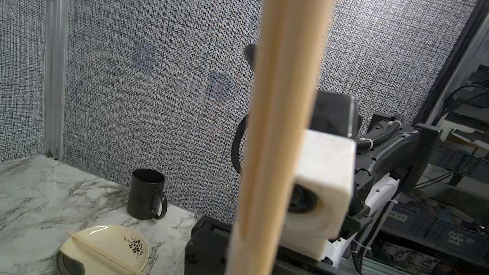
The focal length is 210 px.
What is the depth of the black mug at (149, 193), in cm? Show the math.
Real size ~ 8.0 cm
Opposite edges: (129, 193), (163, 194)
Apparent size = sqrt((163 - 129)**2 + (194 - 193)**2) = 34 px
Distance from the camera = focal length * real size / apparent size = 210 * 8.0 / 34 = 49.4 cm
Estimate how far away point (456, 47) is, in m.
0.476
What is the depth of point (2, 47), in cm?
52.7
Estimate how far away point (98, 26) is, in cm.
61.1
